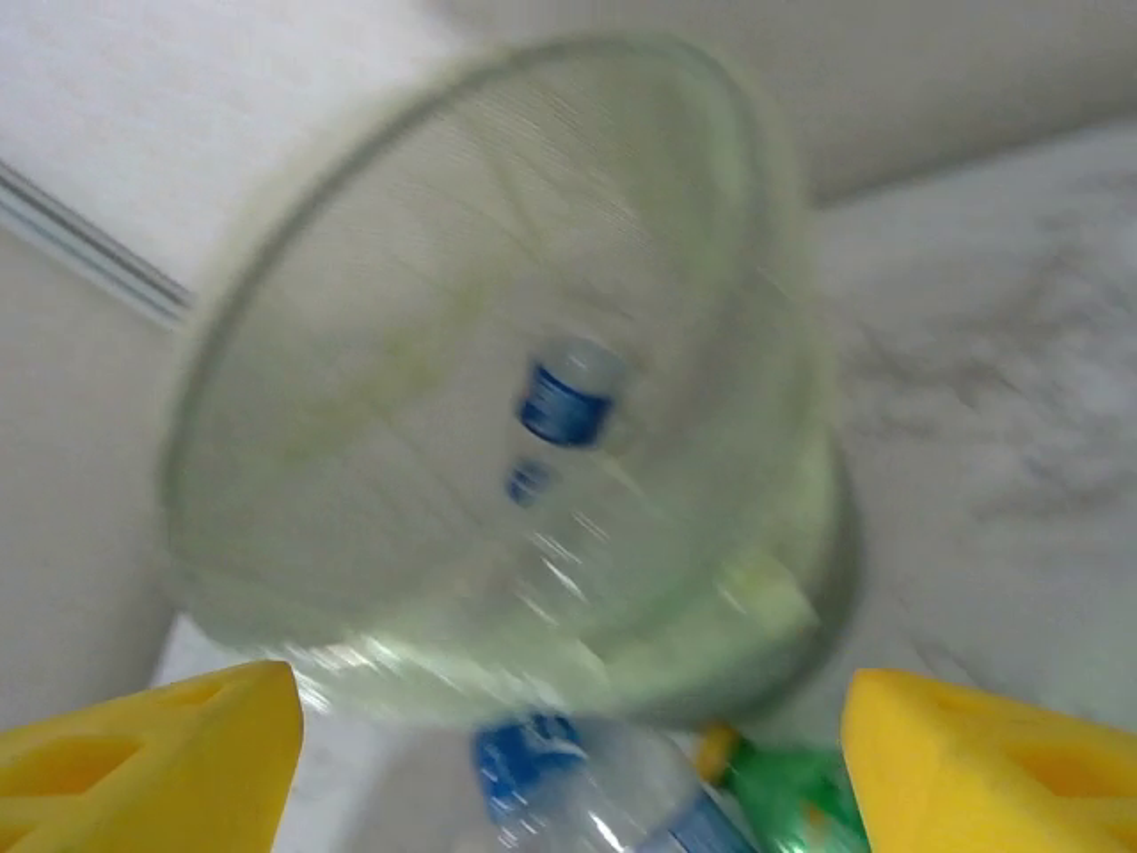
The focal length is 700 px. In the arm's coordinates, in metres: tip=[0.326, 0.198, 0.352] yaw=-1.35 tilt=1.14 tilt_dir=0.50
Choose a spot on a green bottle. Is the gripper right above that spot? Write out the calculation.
Green bottle: at (795, 798)
Going straight down, the gripper lands: below the picture
Gap right in the picture ≈ -0.042 m
Gap up in the picture ≈ 0.028 m
Picture right, in the arm's axes = (cos(yaw), sin(yaw)) = (cos(-1.35), sin(-1.35)) = (0.219, -0.976)
Picture up, in the arm's axes = (-sin(yaw), cos(yaw)) = (0.976, 0.219)
Move = gap right * picture right + gap up * picture up = -0.042 * (0.219, -0.976) + 0.028 * (0.976, 0.219) = (0.018, 0.047) m
Goal = tip + move = (0.326, 0.198) + (0.018, 0.047) = (0.344, 0.245) m
Length of the move = sqrt(0.018^2 + 0.047^2) = 0.050 m
Lined up (within 0.02 m)? 0.050 >= 0.02, so no
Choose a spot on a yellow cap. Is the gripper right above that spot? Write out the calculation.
Yellow cap: at (720, 738)
Going straight down, the gripper lands: below the picture
Gap right in the picture ≈ -0.078 m
Gap up in the picture ≈ 0.059 m
Picture right, in the arm's axes = (cos(yaw), sin(yaw)) = (cos(-1.35), sin(-1.35)) = (0.219, -0.976)
Picture up, in the arm's axes = (-sin(yaw), cos(yaw)) = (0.976, 0.219)
Move = gap right * picture right + gap up * picture up = -0.078 * (0.219, -0.976) + 0.059 * (0.976, 0.219) = (0.041, 0.089) m
Goal = tip + move = (0.326, 0.198) + (0.041, 0.089) = (0.367, 0.287) m
Length of the move = sqrt(0.041^2 + 0.089^2) = 0.098 m
Lined up (within 0.02 m)? 0.098 >= 0.02, so no
